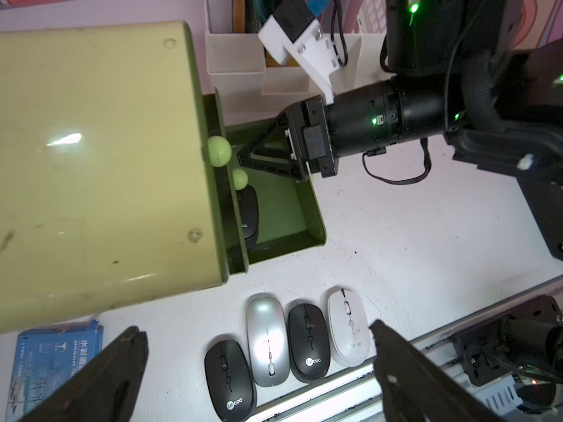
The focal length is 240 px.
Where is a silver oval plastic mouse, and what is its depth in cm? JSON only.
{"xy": [266, 325], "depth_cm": 33.9}
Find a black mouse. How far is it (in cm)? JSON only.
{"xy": [230, 382], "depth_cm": 31.3}
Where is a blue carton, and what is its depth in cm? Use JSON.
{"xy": [55, 350], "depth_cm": 31.0}
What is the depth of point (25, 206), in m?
0.139
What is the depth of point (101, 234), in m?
0.141
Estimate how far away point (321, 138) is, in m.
0.212
